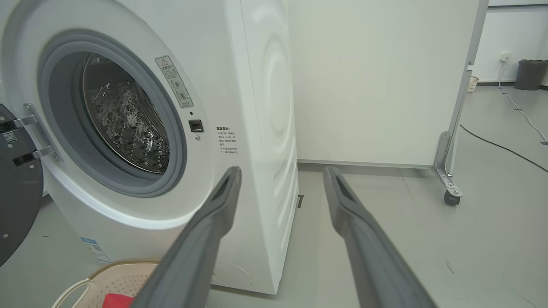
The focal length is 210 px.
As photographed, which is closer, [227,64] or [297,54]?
[227,64]

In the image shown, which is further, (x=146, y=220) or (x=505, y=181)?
(x=505, y=181)

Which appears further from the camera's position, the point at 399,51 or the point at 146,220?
the point at 399,51

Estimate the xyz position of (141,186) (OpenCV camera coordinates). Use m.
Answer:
(-0.288, 0.037, 0.452)

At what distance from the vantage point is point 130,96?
1.888 ft

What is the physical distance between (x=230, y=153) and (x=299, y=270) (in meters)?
0.440

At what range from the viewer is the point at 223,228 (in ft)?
0.275

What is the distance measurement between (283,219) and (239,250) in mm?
167

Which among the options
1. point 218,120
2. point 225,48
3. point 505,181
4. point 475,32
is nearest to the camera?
point 225,48

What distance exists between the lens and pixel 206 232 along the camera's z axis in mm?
71

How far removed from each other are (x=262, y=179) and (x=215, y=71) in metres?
0.196

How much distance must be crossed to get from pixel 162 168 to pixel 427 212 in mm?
874

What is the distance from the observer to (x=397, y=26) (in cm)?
66.8

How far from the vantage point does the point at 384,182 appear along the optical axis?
3.006ft

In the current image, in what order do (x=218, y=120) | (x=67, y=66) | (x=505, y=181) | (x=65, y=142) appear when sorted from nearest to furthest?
(x=218, y=120) → (x=67, y=66) → (x=65, y=142) → (x=505, y=181)

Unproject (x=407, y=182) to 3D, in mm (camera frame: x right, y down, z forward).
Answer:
(590, 57, 904)

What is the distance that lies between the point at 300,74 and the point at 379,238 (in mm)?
851

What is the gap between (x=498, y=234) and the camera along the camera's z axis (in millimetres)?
619

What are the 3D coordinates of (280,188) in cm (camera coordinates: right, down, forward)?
(1.9, 4.8, 54.3)

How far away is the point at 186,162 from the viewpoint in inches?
15.36

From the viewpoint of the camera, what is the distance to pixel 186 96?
0.324 metres

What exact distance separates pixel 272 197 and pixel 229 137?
19.4 centimetres

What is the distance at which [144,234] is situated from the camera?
498 mm
